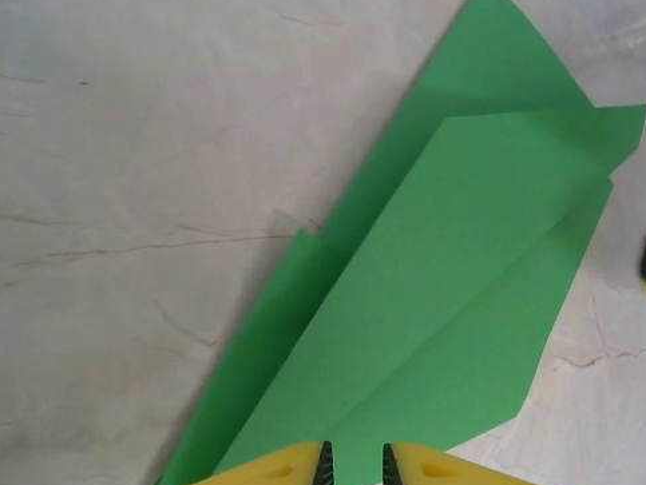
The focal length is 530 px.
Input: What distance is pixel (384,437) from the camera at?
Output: Around 6 in.
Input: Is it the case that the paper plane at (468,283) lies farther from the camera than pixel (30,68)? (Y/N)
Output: Y
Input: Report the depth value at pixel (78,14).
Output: Close to 4 in.
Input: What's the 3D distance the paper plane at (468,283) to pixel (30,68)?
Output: Looks like 4 in.
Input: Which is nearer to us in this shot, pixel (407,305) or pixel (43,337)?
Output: Pixel (43,337) is nearer the lens.
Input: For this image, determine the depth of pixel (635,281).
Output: Pixel (635,281) sits about 8 in away.
